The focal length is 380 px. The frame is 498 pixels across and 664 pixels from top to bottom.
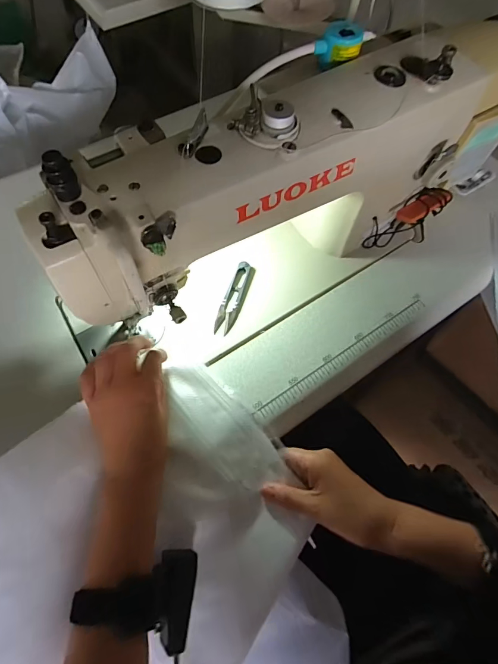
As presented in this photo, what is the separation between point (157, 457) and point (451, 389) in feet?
1.905

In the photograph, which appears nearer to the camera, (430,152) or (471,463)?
(430,152)

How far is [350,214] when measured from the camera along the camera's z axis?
0.451m

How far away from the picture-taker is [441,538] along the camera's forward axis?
1.232ft

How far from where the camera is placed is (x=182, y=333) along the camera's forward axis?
1.532 feet

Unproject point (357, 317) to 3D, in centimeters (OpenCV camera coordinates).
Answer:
(13.7, -2.2, 49.5)

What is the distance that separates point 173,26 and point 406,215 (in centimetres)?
113.1

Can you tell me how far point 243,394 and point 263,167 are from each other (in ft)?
0.818

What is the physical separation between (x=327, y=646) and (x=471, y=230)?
1.777 ft

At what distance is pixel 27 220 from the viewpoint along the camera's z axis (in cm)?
25.2

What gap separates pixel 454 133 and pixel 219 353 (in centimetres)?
35.7

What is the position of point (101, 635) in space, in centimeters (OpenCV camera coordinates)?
(-11.5, 23.1, 32.1)

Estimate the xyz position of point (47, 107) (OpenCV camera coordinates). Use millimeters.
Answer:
(-470, -525, 817)

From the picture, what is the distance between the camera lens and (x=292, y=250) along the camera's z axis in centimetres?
52.4

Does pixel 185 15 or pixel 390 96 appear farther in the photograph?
pixel 185 15

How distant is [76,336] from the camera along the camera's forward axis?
0.454 meters

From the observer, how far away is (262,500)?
1.372 feet

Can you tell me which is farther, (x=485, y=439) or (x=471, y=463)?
(x=471, y=463)

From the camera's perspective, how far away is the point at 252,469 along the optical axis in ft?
1.386

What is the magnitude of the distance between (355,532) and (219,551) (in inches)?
5.16

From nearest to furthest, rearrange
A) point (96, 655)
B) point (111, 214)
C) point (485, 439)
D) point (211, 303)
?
point (111, 214), point (96, 655), point (211, 303), point (485, 439)

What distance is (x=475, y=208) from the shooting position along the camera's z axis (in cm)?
57.6

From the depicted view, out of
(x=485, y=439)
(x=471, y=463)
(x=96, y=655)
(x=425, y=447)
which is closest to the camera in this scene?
(x=96, y=655)
